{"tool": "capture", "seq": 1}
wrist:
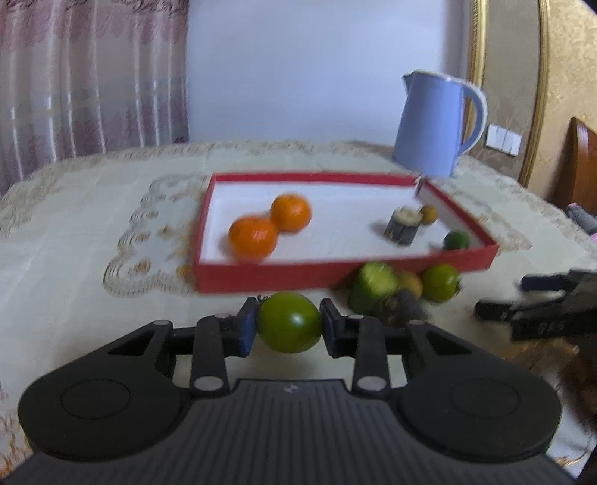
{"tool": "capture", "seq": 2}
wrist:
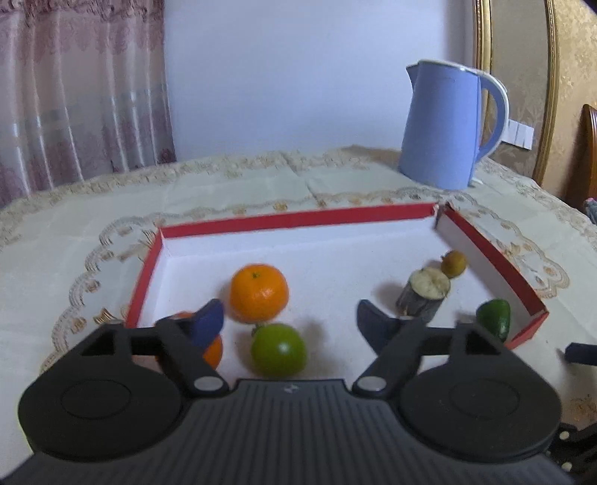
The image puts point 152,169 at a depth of 48.4 cm.
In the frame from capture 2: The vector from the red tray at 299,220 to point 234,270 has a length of 8.0 cm.
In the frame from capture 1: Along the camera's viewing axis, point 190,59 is 104.0 cm out.
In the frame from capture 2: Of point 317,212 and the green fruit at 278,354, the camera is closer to the green fruit at 278,354.
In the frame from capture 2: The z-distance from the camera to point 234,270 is 24.4 cm.
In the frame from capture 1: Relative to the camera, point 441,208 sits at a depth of 35.3 cm.
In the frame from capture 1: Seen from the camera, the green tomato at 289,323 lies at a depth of 12.4 cm.
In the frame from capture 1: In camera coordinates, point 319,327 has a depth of 13.0 cm.
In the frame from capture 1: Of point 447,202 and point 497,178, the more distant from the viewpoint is point 497,178.
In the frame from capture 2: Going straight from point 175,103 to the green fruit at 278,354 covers 122.3 cm.
